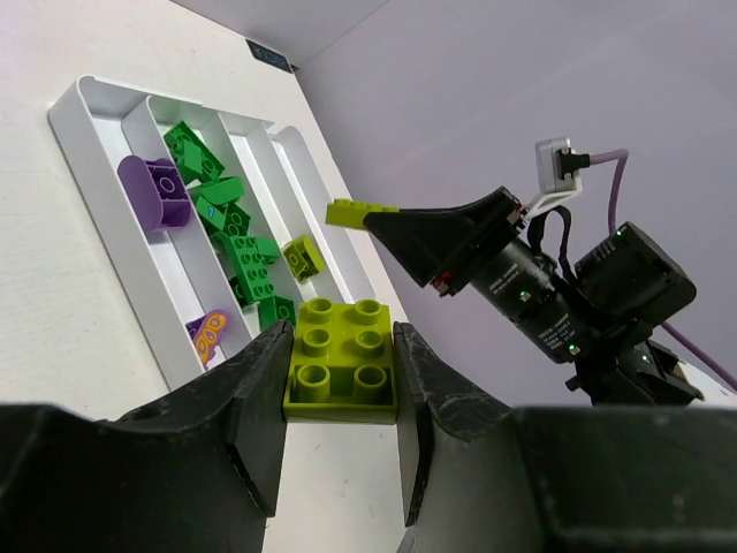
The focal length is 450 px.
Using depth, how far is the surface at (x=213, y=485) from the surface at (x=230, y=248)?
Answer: Approximately 36.5 centimetres.
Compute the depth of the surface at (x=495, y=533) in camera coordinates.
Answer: That's 4.5 centimetres.
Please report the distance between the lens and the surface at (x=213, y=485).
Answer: Estimated at 6.6 centimetres.
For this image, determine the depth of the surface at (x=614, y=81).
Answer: I'd say 64.7 centimetres.
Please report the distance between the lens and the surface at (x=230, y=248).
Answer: Close to 41.3 centimetres.
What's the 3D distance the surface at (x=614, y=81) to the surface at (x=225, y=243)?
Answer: roughly 60.0 centimetres
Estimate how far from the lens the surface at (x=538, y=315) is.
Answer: Maybe 36.7 centimetres.
